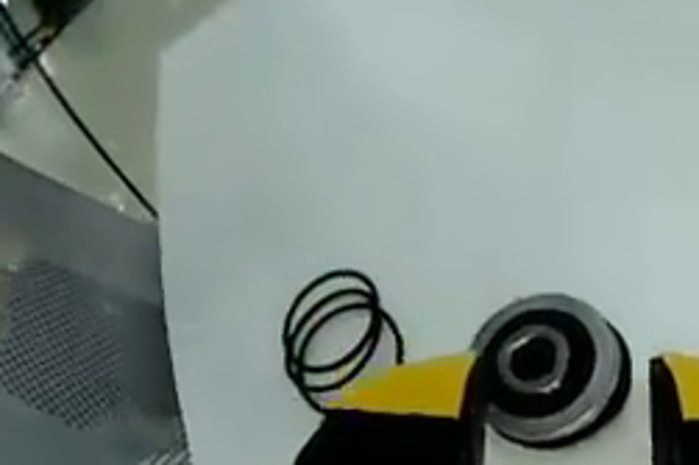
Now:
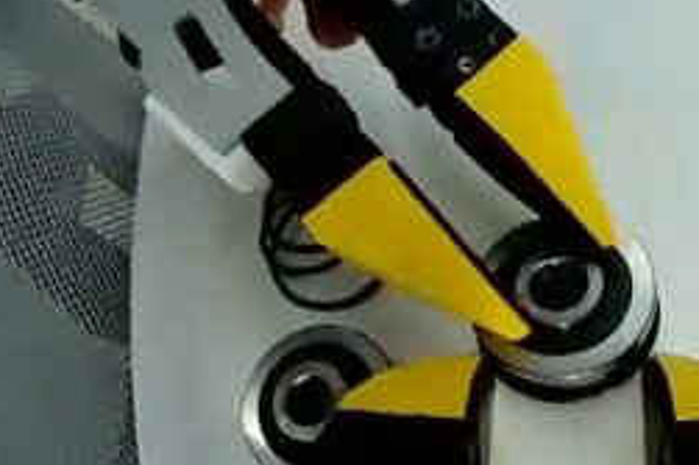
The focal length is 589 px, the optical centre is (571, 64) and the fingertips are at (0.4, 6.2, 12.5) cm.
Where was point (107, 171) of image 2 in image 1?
[134, 323]
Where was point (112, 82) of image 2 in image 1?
[121, 239]
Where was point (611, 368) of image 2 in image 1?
[594, 414]
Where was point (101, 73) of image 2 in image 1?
[109, 234]
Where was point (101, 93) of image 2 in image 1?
[114, 251]
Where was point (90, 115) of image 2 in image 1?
[108, 273]
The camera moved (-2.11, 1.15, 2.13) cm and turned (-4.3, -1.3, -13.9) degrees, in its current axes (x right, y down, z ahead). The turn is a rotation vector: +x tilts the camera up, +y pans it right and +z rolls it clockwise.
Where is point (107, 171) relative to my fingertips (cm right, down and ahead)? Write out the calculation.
Match in image 1: (134, 323)
Lens distortion: too large to triangulate
Depth by eye ≈ 19.6 cm
Right of the camera ≈ -20.4 cm
Down from the camera ≈ 4.7 cm
Offset = (right, down, depth) - fingertips = (-20.4, 4.7, 19.6) - (0.4, 6.2, 12.5) = (-20.8, -1.5, 7.1) cm
Between the fingers? no
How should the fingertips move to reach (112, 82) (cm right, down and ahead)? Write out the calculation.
Match in image 1: (121, 239)
Lens distortion: too large to triangulate
Depth by eye ≈ 23.2 cm
Right of the camera ≈ -23.3 cm
Down from the camera ≈ 0.9 cm
Offset = (right, down, depth) - fingertips = (-23.3, 0.9, 23.2) - (0.4, 6.2, 12.5) = (-23.7, -5.3, 10.7) cm
Between the fingers? no
